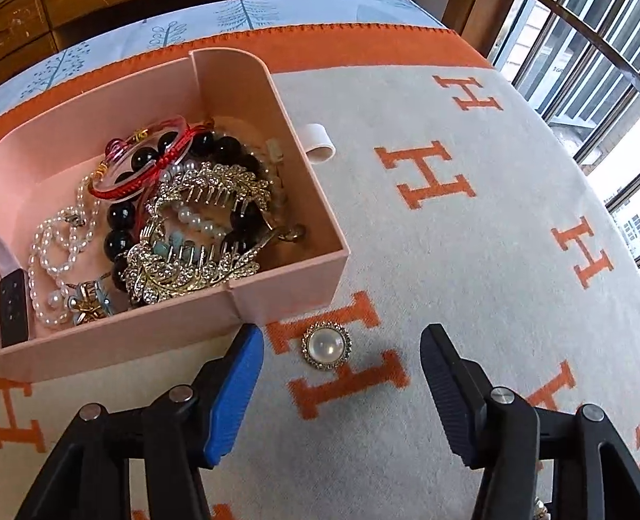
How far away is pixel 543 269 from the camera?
15.5 centimetres

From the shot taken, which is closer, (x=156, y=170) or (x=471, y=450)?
(x=471, y=450)

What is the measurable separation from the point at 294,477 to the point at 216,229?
11.1 cm

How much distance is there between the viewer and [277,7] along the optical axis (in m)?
0.27

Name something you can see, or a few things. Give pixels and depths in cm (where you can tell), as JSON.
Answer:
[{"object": "round pearl brooch", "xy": [326, 346], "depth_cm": 12.8}, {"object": "pink watch", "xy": [15, 308]}, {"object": "pink jewelry box", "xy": [286, 281], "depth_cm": 9.8}]

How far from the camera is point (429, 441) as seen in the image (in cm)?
11.5

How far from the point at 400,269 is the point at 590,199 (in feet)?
0.60

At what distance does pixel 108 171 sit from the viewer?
142 mm

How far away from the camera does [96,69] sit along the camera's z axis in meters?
0.20

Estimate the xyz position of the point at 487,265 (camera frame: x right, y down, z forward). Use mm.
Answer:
(86, 3, 153)

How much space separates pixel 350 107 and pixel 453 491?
219 mm

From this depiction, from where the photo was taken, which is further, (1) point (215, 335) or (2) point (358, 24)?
(2) point (358, 24)

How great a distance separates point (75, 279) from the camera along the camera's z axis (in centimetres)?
12.9

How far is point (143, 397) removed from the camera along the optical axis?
0.372 ft

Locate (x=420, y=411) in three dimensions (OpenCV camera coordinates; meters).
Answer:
(0.041, 0.063, 0.121)

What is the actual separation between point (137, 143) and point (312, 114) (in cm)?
10.6

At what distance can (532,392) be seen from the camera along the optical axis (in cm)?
12.5
